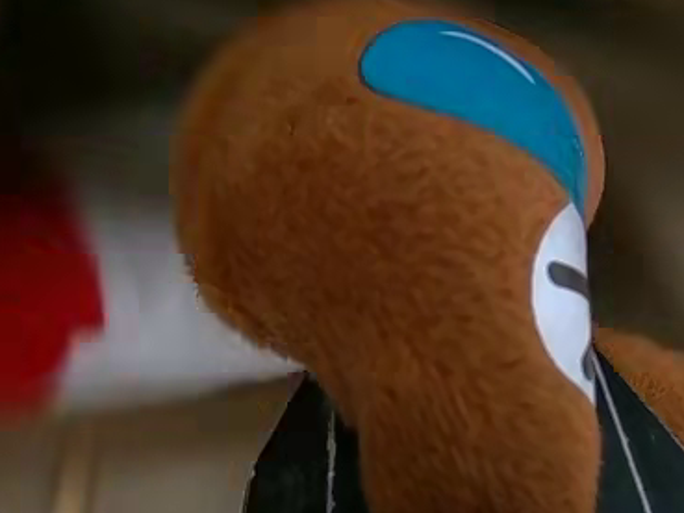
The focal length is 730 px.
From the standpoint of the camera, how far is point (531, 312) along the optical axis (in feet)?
0.221

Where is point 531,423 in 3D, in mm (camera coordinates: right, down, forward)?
(15, 14, 59)

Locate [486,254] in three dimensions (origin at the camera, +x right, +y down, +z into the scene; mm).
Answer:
(13, 0, 65)

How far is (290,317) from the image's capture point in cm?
6.2

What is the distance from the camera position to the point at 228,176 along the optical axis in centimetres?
6.1

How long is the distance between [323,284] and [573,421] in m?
0.031

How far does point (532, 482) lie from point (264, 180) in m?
0.032

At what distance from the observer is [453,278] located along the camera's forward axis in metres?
0.062

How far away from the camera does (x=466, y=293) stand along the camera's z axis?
0.206ft

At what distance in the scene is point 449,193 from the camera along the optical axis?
6.2 cm

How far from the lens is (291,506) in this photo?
6.4 centimetres

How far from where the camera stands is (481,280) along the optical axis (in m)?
0.065

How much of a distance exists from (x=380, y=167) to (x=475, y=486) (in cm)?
2.5

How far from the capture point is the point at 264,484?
0.070 m

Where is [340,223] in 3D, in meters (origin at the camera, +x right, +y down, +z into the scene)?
(0.000, -0.003, 0.058)
